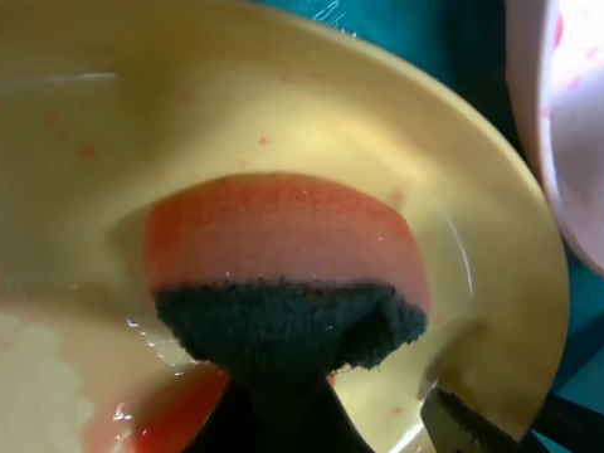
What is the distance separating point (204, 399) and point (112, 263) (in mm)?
45

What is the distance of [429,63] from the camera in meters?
0.08

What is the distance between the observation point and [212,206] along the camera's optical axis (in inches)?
3.07

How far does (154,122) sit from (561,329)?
113 millimetres

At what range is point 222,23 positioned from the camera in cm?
6.4

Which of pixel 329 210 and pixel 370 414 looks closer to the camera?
pixel 329 210

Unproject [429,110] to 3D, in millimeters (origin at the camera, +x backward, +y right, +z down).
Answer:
(-78, 24, -22)

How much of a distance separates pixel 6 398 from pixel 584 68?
148 millimetres

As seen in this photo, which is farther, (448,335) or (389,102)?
(448,335)

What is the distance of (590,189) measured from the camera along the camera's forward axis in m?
0.10

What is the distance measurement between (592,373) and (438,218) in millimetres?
101

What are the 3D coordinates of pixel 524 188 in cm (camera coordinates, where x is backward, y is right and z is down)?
(-8.9, 4.7, -0.8)

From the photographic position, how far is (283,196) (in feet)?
0.26

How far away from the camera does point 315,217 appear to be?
82 millimetres

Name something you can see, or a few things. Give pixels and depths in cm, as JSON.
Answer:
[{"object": "yellow-green plate", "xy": [63, 178], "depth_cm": 7.2}, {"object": "dark sponge", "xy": [282, 316], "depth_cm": 7.7}]

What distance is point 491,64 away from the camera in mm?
86

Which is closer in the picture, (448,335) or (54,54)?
(54,54)

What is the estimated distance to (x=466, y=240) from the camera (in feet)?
0.33
